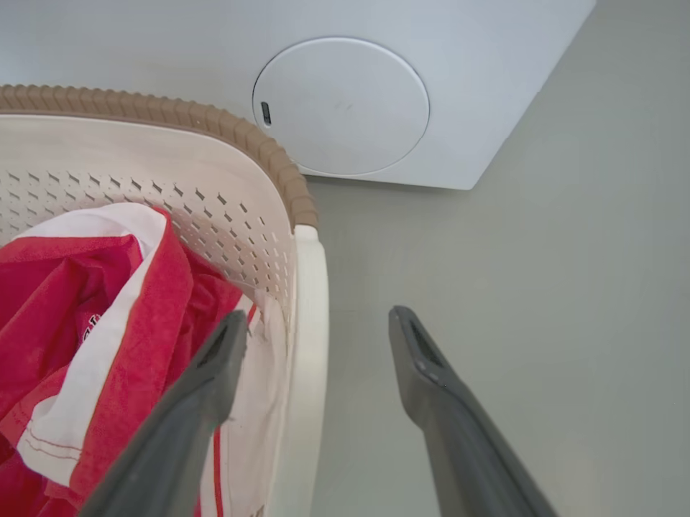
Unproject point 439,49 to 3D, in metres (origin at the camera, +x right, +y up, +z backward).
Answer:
(0.052, 0.117, -0.211)

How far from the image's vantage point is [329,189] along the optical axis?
0.325 meters

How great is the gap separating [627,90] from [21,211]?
53.6cm

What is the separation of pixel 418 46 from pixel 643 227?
0.865 ft

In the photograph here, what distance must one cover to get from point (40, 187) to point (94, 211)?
0.117 ft

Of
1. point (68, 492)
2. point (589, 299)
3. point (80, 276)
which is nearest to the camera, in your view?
point (68, 492)

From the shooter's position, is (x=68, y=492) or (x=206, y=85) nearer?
(x=68, y=492)

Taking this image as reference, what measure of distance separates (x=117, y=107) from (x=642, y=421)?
39.7 cm

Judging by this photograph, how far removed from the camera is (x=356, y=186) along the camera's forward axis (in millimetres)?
327

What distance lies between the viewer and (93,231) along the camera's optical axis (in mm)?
203

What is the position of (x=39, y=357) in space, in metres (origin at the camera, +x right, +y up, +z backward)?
(-0.177, -0.057, -0.182)

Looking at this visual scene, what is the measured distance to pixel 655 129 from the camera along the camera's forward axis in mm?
364

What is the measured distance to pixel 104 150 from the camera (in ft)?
0.602

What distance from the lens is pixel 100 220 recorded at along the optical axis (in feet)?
0.669

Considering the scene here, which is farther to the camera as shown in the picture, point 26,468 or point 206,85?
point 206,85

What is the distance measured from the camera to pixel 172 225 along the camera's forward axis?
0.706ft

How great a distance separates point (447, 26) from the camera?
198 mm

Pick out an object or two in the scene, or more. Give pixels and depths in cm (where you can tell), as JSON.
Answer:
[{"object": "white washing machine", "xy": [463, 85], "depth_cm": 23.1}, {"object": "handle", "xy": [313, 344]}, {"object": "round cover", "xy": [340, 108], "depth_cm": 25.2}]
